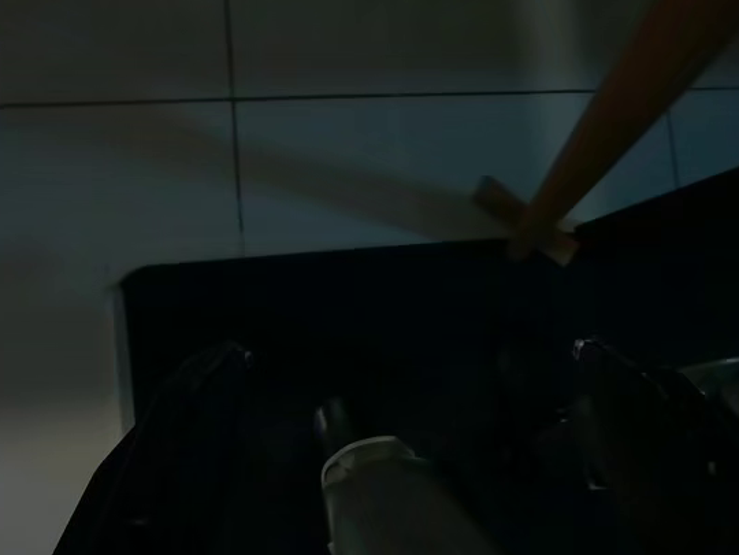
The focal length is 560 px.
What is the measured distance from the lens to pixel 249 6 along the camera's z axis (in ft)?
2.194

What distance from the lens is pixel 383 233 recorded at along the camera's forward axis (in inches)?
25.84

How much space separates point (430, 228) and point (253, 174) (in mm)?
219

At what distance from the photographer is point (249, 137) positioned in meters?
0.648

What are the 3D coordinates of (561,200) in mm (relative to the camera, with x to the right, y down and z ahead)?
(173, -69, 498)

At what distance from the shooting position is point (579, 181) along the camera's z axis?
0.459 metres

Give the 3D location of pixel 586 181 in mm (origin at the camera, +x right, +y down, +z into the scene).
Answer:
(180, -80, 458)

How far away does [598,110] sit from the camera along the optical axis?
38.1 cm

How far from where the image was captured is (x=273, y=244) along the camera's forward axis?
636 mm

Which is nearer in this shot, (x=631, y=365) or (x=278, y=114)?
(x=631, y=365)

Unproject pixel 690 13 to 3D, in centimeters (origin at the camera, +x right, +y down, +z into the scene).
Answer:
(16.4, -13.5, 28.3)

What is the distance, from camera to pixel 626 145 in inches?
15.73

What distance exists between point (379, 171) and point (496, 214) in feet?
0.495

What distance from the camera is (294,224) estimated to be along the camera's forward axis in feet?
2.108

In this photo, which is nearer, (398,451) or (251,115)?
(398,451)

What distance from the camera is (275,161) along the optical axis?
64.9 centimetres

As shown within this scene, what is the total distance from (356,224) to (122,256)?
0.878ft

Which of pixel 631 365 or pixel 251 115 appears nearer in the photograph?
pixel 631 365

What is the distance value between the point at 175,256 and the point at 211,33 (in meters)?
0.277

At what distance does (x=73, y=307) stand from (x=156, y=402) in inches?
23.15

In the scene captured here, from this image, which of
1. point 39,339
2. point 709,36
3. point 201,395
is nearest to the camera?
point 201,395

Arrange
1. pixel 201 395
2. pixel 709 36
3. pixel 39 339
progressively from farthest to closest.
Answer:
1. pixel 39 339
2. pixel 709 36
3. pixel 201 395

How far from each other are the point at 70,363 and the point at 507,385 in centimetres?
49.4
